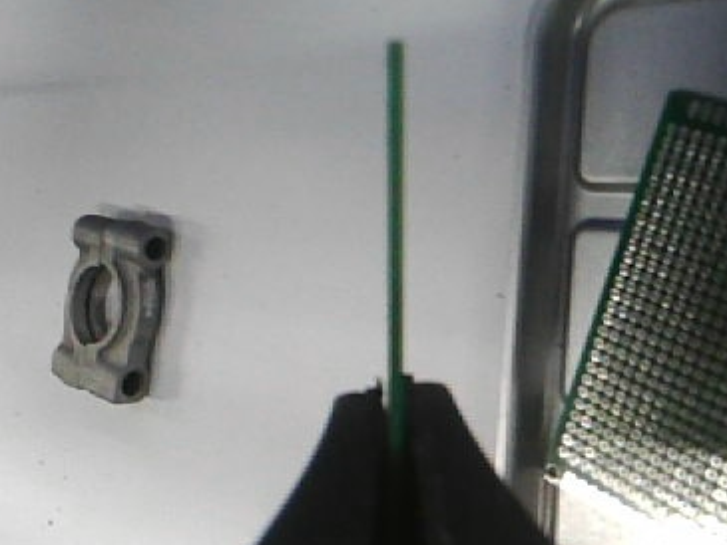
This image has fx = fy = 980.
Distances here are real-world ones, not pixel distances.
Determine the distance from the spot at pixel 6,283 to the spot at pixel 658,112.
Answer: Best guess: 10.3 inches.
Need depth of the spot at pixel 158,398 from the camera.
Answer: Approximately 11.7 inches.
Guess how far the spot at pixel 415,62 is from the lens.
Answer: It's 9.1 inches away.
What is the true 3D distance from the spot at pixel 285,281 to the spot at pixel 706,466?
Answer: They're about 4.7 inches apart.
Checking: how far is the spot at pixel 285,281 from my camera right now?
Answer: Roughly 10.2 inches.
